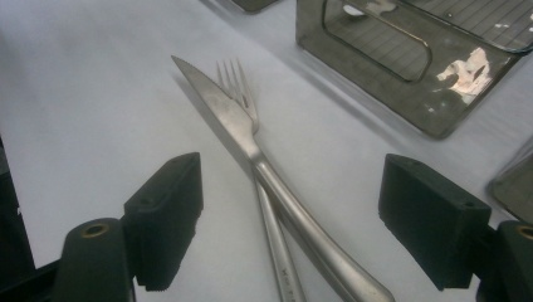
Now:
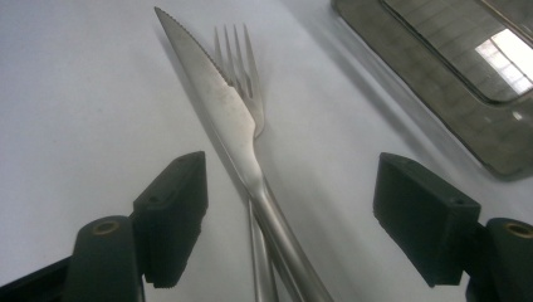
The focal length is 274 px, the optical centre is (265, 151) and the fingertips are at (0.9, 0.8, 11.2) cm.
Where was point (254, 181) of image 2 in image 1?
[256, 157]
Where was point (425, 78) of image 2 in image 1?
[369, 78]
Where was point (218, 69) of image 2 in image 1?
[221, 89]
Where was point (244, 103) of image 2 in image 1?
[243, 109]
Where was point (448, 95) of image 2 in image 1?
[388, 87]
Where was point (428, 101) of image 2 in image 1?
[374, 94]
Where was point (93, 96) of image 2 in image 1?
[127, 121]
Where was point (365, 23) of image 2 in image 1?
[323, 51]
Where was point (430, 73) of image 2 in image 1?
[375, 76]
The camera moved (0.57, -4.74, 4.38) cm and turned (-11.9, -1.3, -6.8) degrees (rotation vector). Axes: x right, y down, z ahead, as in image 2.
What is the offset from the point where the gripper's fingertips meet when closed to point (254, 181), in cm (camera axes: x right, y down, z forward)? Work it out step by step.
Match in image 1: (256, 157)
Lens distortion: small
With the camera's turn undone = (256, 157) rotated by (11.9, 1.3, 6.8) degrees = (265, 99)
Shift in y = 99 - 181 = -82 px
Pixels from centre = 99 - 151 = -52 px
Depth = (focal length × move down - pixels from centre × move ahead) / shift = (274 × (-4.74) - (-52) × 4.38) / (-82) = (-1298.76 - (-227.76)) / (-82) = -1071 / (-82) = 13.1 cm
Right of the camera = (x - centre x) × depth / focal length = (254 - 265) × 13.1 / 274 = -0.5 cm
Down from the camera = (y - centre y) × depth / focal length = (181 - 151) × 13.1 / 274 = 1.4 cm
From the fingertips = (right, down, depth) - fingertips = (-0.5, 1.4, 13.1) - (0.9, 0.8, 11.2) = (-1.4, 0.6, 1.9) cm
Is that point where the fingertips would close? no
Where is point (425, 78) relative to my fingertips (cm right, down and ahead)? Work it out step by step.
Match in image 1: (369, 78)
Lens distortion: small
With the camera's turn undone = (369, 78) rotated by (11.9, 1.3, 6.8) degrees = (397, 26)
Shift in y = 26 - 78 = -52 px
Pixels from centre = 26 - 151 = -125 px
Depth = (focal length × move down - pixels from centre × move ahead) / shift = (274 × (-4.74) - (-125) × 4.38) / (-52) = (-1298.76 - (-547.5)) / (-52) = -751.26 / (-52) = 14.4 cm
Right of the camera = (x - centre x) × depth / focal length = (425 - 265) × 14.4 / 274 = 8.4 cm
Down from the camera = (y - centre y) × depth / focal length = (78 - 151) × 14.4 / 274 = -3.8 cm
From the fingertips = (right, down, depth) - fingertips = (8.4, -3.8, 14.4) - (0.9, 0.8, 11.2) = (7.5, -4.6, 3.2) cm
Is that point where the fingertips would close? no
